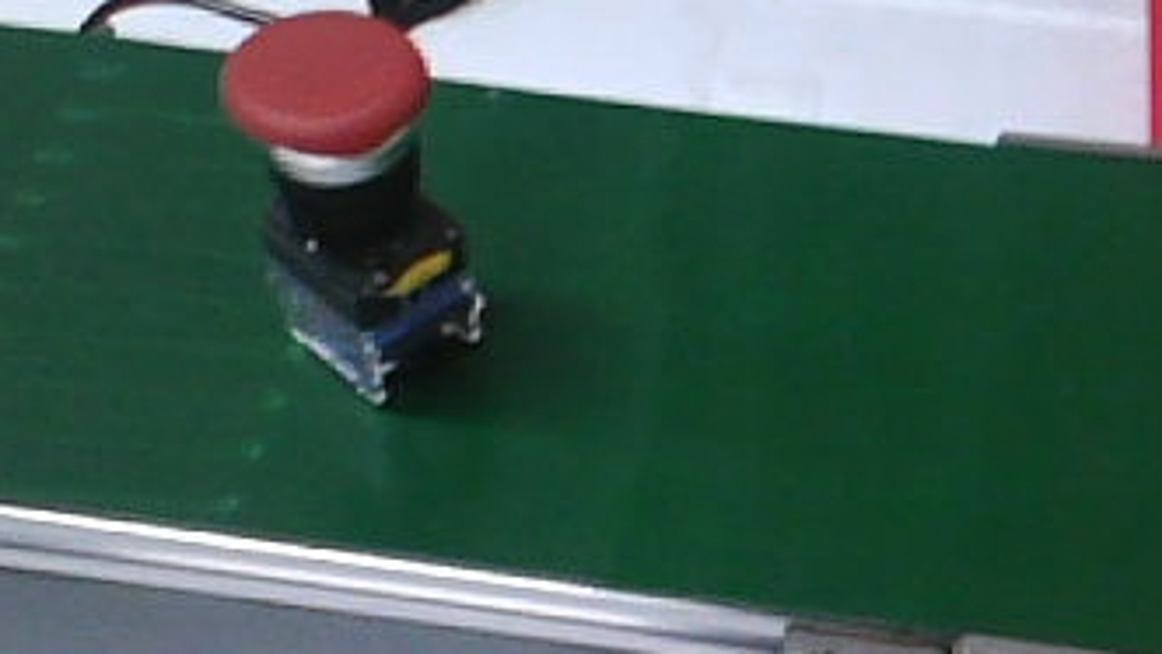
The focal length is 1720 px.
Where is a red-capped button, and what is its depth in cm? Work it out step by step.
Position in the image: (330, 82)
Edges: (222, 83), (428, 83)
Size in the image = 428 − 222 = 206 px
True size ≈ 3.7 cm
Distance from the camera = focal length × true size / size in the image = 1720 × 3.7 / 206 = 30.9 cm
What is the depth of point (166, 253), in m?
0.394
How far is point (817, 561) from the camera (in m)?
0.347
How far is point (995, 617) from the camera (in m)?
0.339
